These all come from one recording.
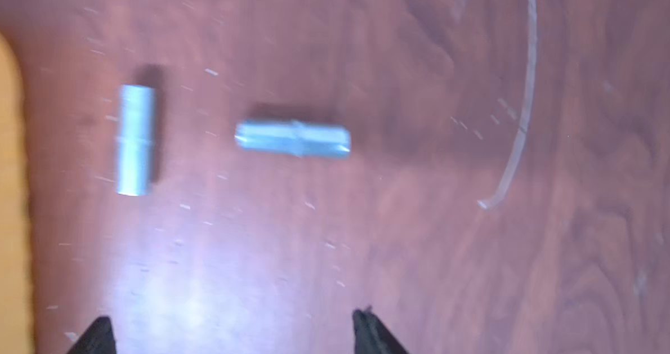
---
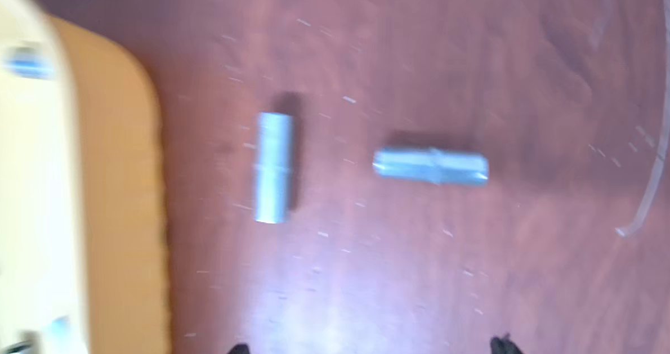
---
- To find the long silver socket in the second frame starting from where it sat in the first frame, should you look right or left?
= right
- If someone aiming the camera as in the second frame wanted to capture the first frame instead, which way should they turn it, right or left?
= right
